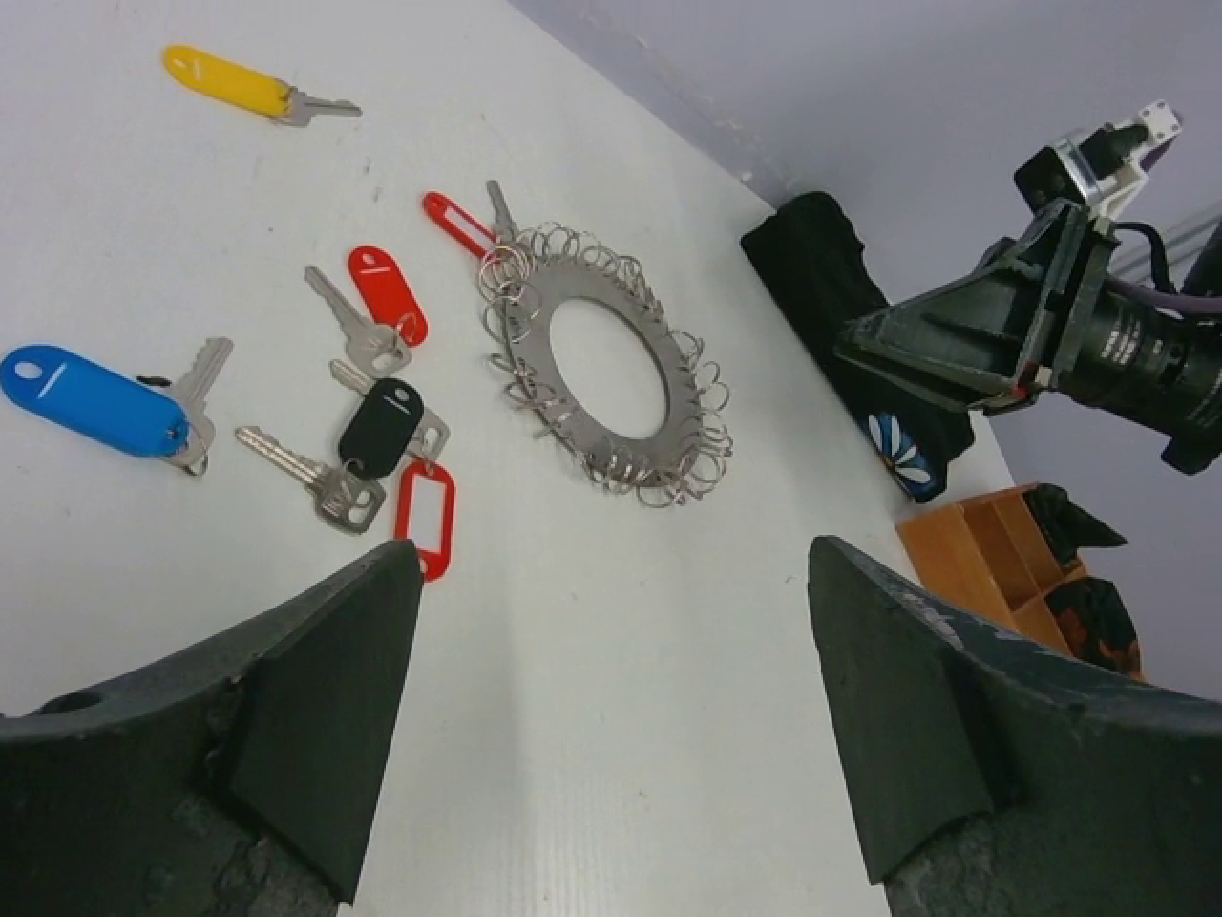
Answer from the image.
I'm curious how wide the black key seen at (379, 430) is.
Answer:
2.1 cm
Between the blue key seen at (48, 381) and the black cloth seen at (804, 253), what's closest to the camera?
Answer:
the blue key
